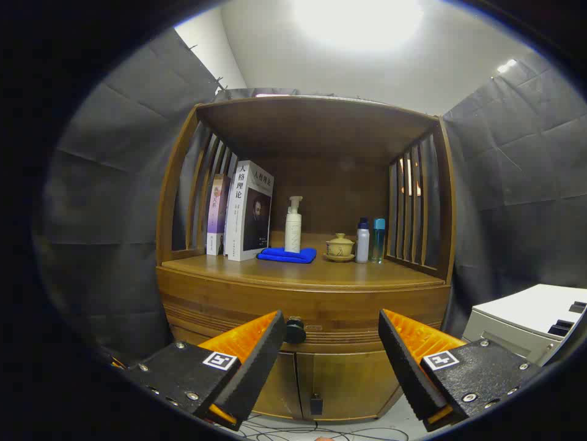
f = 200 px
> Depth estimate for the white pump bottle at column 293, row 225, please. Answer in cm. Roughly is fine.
It's 55 centimetres away.
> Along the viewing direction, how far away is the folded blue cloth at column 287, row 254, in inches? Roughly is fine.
The camera is 20 inches from the folded blue cloth at column 287, row 254.
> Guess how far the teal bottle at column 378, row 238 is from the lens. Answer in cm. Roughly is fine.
53 centimetres, roughly.
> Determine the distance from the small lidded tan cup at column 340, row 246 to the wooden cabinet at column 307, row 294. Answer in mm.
It comes to 261 millimetres.
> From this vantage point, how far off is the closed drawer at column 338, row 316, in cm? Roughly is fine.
Somewhere near 27 centimetres.
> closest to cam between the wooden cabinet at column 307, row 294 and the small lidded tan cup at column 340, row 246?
The wooden cabinet is nearer.
